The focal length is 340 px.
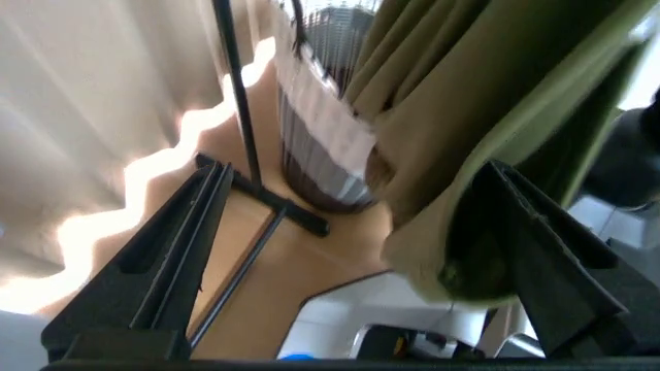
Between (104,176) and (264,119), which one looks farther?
(264,119)

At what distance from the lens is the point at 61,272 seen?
657 mm

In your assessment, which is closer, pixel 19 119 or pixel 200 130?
pixel 19 119

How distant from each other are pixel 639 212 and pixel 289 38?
17.43 inches

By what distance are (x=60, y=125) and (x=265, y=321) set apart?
49.7 cm

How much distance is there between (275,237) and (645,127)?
642 millimetres

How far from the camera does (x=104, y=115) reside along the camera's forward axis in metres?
0.567

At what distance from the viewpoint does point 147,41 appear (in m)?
0.564

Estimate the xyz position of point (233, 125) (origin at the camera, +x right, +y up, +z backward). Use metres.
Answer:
(-0.246, 0.163, -0.885)

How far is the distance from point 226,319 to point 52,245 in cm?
35.3

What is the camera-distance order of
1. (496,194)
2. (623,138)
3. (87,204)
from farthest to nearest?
(87,204), (623,138), (496,194)

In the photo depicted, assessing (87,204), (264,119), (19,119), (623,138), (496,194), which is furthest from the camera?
(264,119)

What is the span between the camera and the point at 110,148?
2.014 feet

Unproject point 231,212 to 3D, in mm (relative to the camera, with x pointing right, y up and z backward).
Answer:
(-221, -60, -778)

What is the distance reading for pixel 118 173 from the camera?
0.661 m

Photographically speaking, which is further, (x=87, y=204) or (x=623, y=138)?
(x=87, y=204)

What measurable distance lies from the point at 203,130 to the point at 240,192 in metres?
0.183

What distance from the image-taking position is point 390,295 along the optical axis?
0.494 meters

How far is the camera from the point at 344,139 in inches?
17.52

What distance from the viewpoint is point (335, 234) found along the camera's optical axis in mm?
789

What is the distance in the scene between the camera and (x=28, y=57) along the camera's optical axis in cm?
43.0

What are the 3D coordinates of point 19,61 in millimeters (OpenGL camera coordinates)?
(-392, 160, -423)

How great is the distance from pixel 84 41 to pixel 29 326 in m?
0.527
